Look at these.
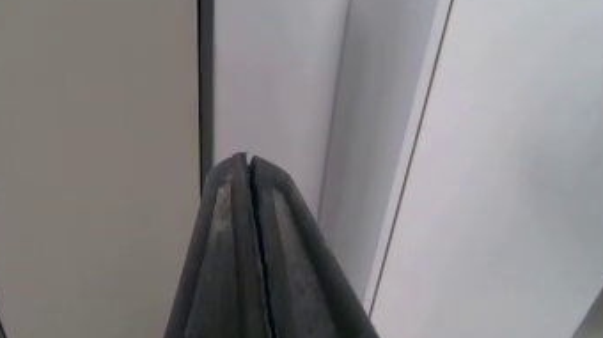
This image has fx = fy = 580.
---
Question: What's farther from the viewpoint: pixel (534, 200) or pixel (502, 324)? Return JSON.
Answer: {"value": "pixel (502, 324)"}

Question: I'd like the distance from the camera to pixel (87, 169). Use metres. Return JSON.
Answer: {"value_m": 0.415}

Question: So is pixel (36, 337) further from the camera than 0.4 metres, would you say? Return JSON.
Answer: {"value": true}

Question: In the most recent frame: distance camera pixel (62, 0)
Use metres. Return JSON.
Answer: {"value_m": 0.343}

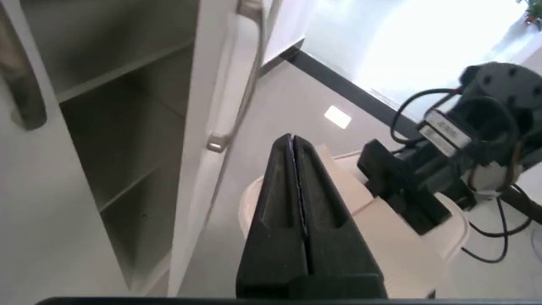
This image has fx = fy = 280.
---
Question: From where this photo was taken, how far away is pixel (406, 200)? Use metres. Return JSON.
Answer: {"value_m": 0.275}

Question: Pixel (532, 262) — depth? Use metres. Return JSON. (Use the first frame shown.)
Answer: {"value_m": 0.528}

